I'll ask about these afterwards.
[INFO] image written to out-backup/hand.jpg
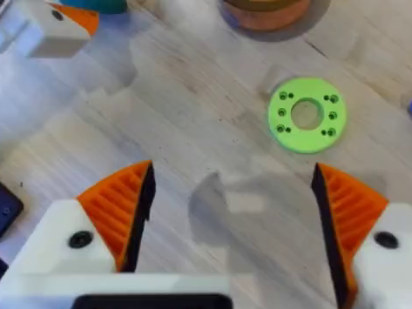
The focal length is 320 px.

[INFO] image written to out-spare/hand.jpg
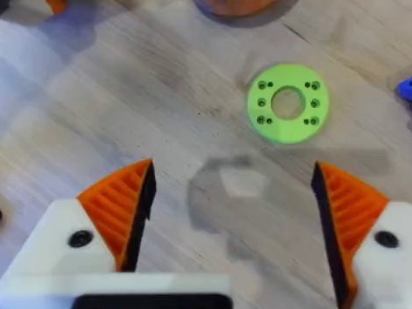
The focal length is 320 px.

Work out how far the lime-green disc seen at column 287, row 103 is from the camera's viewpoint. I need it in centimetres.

About 36.3 cm

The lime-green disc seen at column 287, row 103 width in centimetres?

About 8.8 cm

